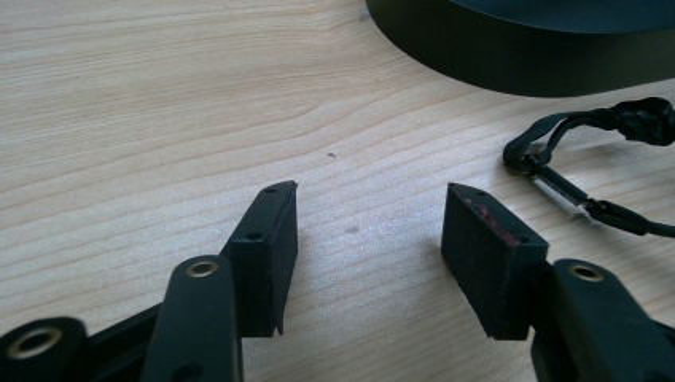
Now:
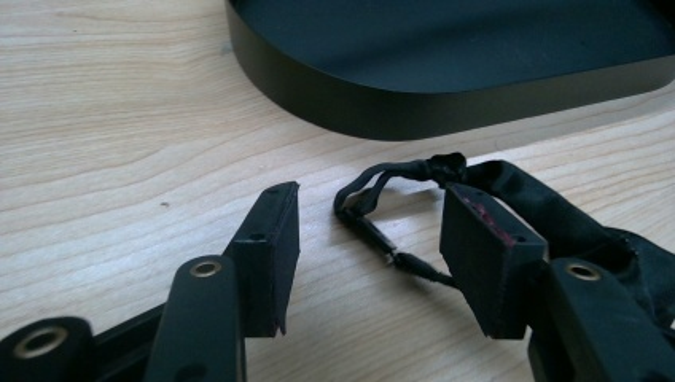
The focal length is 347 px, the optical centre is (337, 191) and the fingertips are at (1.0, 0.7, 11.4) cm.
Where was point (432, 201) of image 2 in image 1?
[607, 157]
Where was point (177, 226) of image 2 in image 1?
[346, 175]
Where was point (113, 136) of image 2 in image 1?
[274, 94]
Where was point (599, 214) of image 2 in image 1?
out of view
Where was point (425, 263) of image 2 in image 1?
[636, 213]
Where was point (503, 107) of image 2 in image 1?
out of view
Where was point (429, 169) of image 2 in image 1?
[617, 116]
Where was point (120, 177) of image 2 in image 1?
[286, 130]
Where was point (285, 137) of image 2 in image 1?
[438, 94]
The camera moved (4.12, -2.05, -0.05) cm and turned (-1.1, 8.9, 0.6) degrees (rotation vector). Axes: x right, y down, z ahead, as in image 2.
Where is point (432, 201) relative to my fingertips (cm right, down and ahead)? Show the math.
Same point in image 1: (607, 157)
Lens distortion: small
With the camera's turn undone = (607, 157) rotated by (1.1, -8.9, -0.6) degrees = (529, 152)
Shift in x = 529 - 432 = 97 px
Pixels from centre = 529 - 337 = 192 px
Depth = (focal length * move right - pixels from centre * move ahead) / shift = (347 * 4.12 - 192 * (-0.05)) / 97 = (1429.64 - (-9.6)) / 97 = 1439.24 / 97 = 14.8 cm
Right of the camera = (x - centre x) * depth / focal length = (432 - 337) * 14.8 / 347 = 4.1 cm
Down from the camera = (y - centre y) * depth / focal length = (201 - 191) * 14.8 / 347 = 0.4 cm
From the fingertips = (right, down, depth) - fingertips = (4.1, 0.4, 14.8) - (1.0, 0.7, 11.4) = (3.1, -0.3, 3.4) cm
Is that point where the fingertips would close? no
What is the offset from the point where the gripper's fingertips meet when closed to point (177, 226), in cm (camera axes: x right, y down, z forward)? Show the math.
Same point in image 1: (346, 175)
Lens distortion: small
With the camera's turn undone = (346, 175) rotated by (1.1, -8.9, -0.6) degrees = (292, 168)
Shift in x = 292 - 177 = 115 px
Pixels from centre = 292 - 337 = -45 px
Depth = (focal length * move right - pixels from centre * move ahead) / shift = (347 * 4.12 - (-45) * (-0.05)) / 115 = (1429.64 - 2.25) / 115 = 1427.39 / 115 = 12.4 cm
Right of the camera = (x - centre x) * depth / focal length = (177 - 337) * 12.4 / 347 = -5.7 cm
Down from the camera = (y - centre y) * depth / focal length = (226 - 191) * 12.4 / 347 = 1.3 cm
From the fingertips = (right, down, depth) - fingertips = (-5.7, 1.3, 12.4) - (1.0, 0.7, 11.4) = (-6.7, 0.6, 1.0) cm
Is that point where the fingertips would close? no
